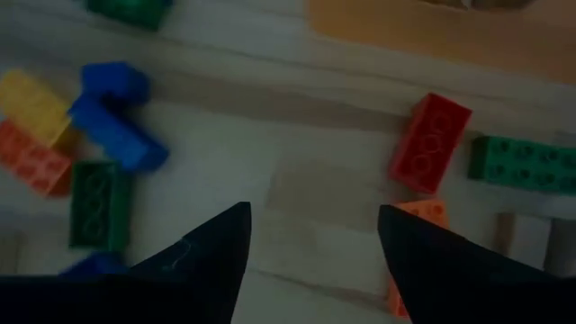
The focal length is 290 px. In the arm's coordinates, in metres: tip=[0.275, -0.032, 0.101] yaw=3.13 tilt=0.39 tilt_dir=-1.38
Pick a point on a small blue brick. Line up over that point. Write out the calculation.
Small blue brick: at (130, 148)
Where the gripper would land: (316, 191)
Offset right in the picture ~ -0.126 m
Offset up in the picture ~ 0.031 m
Picture right, in the arm's axes = (cos(yaw), sin(yaw)) = (cos(3.13), sin(3.13)) = (-1.000, 0.012)
Picture up, in the arm's axes = (-sin(yaw), cos(yaw)) = (-0.012, -1.000)
Move = offset right * picture right + offset up * picture up = -0.126 * (-1.000, 0.012) + 0.031 * (-0.012, -1.000) = (0.126, -0.033) m
Target = tip + move = (0.275, -0.032) + (0.126, -0.033) = (0.401, -0.065) m
Length of the move = sqrt(0.126**2 + (-0.033)**2) = 0.130 m
Lined up already (within 0.02 m)? 0.130 >= 0.02, so no
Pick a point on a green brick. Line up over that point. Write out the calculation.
Green brick: at (101, 181)
Where the gripper would land: (316, 191)
Offset right in the picture ~ -0.155 m
Offset up in the picture ~ 0.007 m
Picture right, in the arm's axes = (cos(yaw), sin(yaw)) = (cos(3.13), sin(3.13)) = (-1.000, 0.012)
Picture up, in the arm's axes = (-sin(yaw), cos(yaw)) = (-0.012, -1.000)
Move = offset right * picture right + offset up * picture up = -0.155 * (-1.000, 0.012) + 0.007 * (-0.012, -1.000) = (0.155, -0.009) m
Target = tip + move = (0.275, -0.032) + (0.155, -0.009) = (0.430, -0.041) m
Length of the move = sqrt(0.155**2 + (-0.009)**2) = 0.155 m
Lined up already (within 0.02 m)? 0.155 >= 0.02, so no
